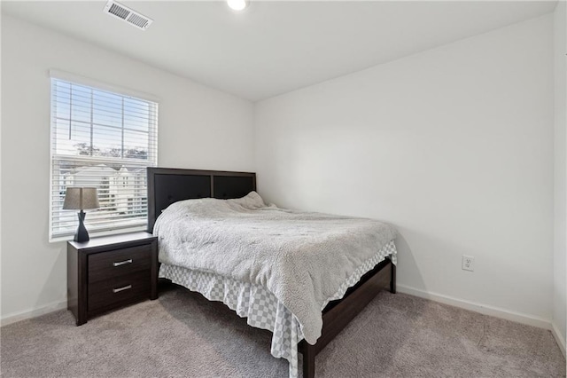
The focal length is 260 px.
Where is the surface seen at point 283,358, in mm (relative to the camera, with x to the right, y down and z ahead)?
(-3, 983, 1491)

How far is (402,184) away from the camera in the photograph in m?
2.55

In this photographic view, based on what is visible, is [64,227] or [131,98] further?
[131,98]

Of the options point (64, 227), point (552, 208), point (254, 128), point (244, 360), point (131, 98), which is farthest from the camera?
point (254, 128)

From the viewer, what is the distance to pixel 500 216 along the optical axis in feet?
6.80

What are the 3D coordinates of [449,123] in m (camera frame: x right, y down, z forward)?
(1.49, -0.58, 2.29)

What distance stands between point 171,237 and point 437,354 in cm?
217

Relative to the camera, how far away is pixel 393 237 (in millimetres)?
2463

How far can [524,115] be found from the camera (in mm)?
1978

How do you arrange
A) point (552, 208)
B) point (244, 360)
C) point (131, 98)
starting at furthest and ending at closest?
1. point (131, 98)
2. point (552, 208)
3. point (244, 360)

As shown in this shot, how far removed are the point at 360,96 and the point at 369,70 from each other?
0.90 ft

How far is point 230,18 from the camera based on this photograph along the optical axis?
6.47 ft

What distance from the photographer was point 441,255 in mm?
2344

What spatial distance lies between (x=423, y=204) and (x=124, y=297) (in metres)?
2.80

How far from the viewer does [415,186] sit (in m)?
2.47

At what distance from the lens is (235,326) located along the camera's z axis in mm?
1906

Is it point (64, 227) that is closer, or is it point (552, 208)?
point (552, 208)

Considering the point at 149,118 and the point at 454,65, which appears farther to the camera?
the point at 149,118

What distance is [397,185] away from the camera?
2.58 meters

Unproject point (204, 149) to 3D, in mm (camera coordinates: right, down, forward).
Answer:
(-1017, -505, 3283)

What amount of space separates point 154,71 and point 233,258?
232 cm

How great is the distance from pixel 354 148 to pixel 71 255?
2841mm

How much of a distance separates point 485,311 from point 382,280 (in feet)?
2.70
